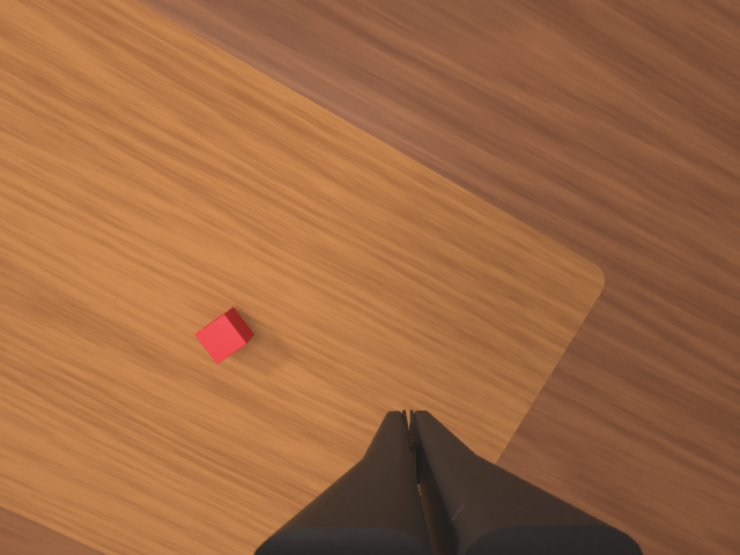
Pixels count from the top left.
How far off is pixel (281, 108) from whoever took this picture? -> 30.9 cm
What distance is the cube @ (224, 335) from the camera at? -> 30.5 cm
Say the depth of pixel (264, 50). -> 30.4 cm
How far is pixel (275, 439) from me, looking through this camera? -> 34.0 cm
